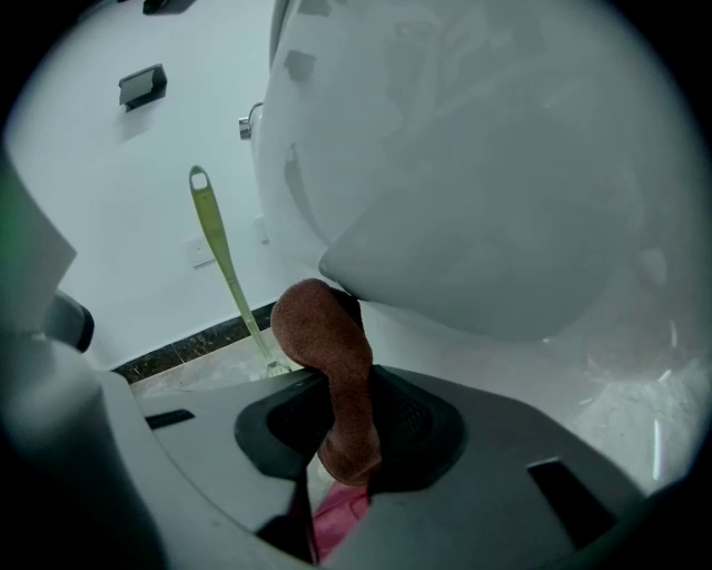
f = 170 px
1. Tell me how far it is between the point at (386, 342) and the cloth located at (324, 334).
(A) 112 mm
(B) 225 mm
(A)
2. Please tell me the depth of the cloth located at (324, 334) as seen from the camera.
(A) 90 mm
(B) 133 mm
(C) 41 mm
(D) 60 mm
(A)
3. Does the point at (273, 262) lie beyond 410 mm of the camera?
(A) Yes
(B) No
(A)
